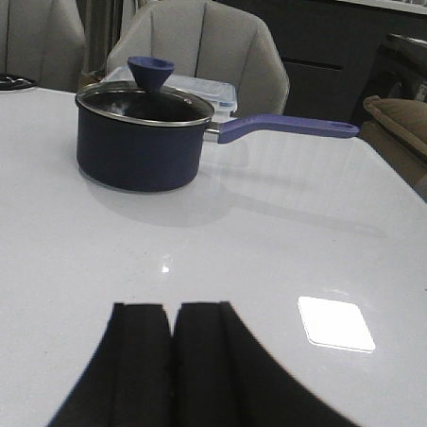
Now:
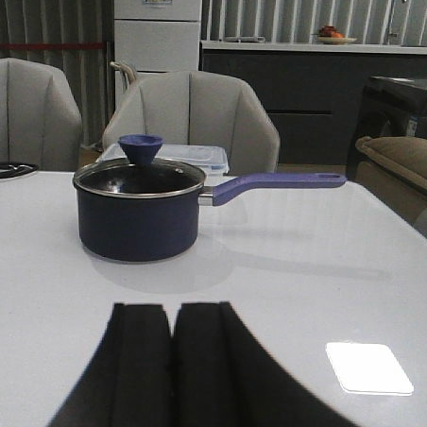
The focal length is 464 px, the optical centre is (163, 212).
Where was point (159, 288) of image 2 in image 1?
[153, 220]
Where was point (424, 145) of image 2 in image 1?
out of view
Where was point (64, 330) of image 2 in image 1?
[55, 248]
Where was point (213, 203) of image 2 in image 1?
[219, 140]
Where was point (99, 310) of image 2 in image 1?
[93, 234]
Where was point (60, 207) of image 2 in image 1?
[58, 127]
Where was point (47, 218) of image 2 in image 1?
[44, 137]
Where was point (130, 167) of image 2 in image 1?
[137, 92]
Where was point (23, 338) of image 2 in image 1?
[12, 251]
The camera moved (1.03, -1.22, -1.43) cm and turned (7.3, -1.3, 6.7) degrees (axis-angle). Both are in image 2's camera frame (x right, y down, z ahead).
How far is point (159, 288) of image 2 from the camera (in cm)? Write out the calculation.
In image 1: (153, 220)
Lens distortion: small
With the camera's turn undone = (153, 220) rotated by (-7.3, 1.3, -6.7) degrees = (168, 280)
Shift in x = 168 - 159 = 9 px, too small to triangulate
Depth by eye ≈ 52.1 cm
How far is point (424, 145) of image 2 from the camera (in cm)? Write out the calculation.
In image 1: out of view, so can't triangulate
Depth by eye ≈ 147.6 cm
